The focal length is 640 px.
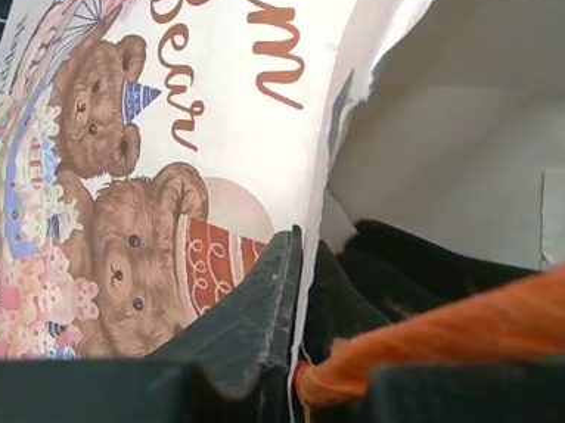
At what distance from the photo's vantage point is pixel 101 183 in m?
0.203

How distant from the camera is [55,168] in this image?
0.224 metres

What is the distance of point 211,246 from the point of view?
169 mm

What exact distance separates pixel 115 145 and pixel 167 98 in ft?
0.083

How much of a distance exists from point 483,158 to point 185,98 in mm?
136

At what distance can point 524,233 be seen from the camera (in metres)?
0.261

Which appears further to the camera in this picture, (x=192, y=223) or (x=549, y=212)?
(x=549, y=212)

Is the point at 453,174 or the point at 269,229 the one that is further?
the point at 453,174

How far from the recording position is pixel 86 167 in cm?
21.0

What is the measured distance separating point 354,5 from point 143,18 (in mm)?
85

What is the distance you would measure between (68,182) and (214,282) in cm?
7.9

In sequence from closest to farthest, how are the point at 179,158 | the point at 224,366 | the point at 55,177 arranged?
1. the point at 224,366
2. the point at 179,158
3. the point at 55,177

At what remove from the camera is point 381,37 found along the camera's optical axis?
0.131 meters

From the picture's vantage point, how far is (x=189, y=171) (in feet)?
0.584

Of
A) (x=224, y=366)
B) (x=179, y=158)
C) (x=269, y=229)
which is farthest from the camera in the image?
(x=179, y=158)

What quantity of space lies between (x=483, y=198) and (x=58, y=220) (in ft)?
0.544

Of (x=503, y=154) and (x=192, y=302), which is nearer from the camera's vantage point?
(x=192, y=302)

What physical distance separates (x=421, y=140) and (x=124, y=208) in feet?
0.410

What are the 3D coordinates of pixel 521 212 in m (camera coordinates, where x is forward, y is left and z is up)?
(0.262, -0.100, -0.001)

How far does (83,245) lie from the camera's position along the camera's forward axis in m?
0.207

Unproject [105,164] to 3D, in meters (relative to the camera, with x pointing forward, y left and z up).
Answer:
(0.203, 0.055, 0.015)

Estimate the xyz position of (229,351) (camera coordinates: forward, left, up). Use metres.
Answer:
(0.083, 0.007, -0.018)

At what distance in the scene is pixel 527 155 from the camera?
261 millimetres
